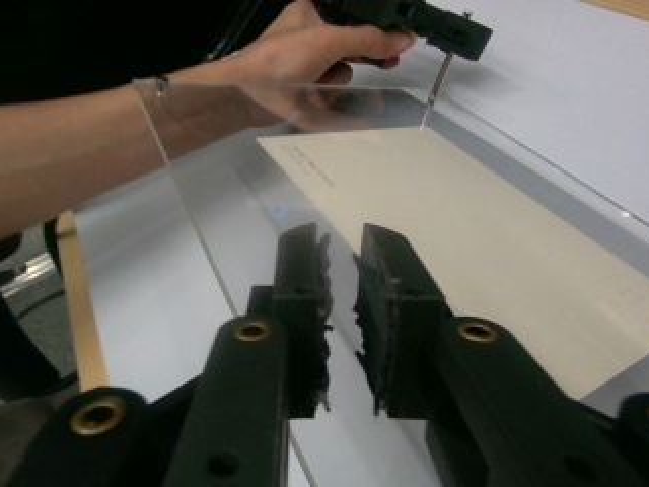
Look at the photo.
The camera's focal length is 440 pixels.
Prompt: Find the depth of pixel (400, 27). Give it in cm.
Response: 30.6

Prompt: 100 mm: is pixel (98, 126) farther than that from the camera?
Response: yes

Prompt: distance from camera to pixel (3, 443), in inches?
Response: 11.6

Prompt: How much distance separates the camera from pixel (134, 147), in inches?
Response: 10.7

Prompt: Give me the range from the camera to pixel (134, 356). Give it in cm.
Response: 27.5

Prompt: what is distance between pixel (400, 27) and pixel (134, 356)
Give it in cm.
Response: 28.3

